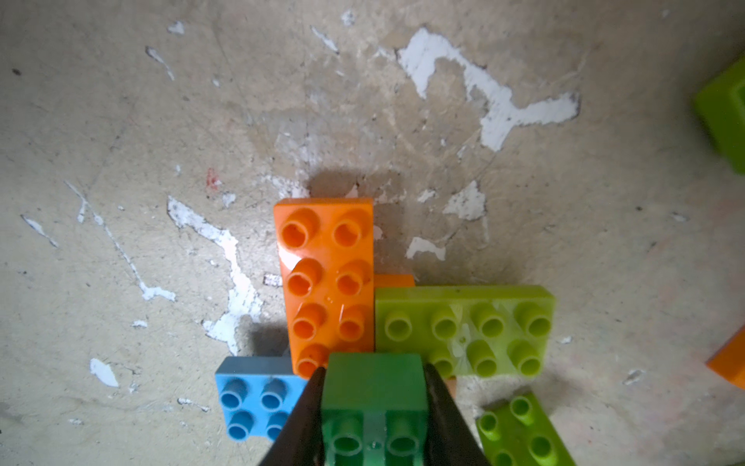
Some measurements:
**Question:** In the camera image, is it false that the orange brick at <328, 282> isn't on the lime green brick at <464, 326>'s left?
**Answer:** yes

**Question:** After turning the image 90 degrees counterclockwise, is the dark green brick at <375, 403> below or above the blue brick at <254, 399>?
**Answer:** above

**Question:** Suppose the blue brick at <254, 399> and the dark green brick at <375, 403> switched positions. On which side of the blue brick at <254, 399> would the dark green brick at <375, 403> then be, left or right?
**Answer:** left

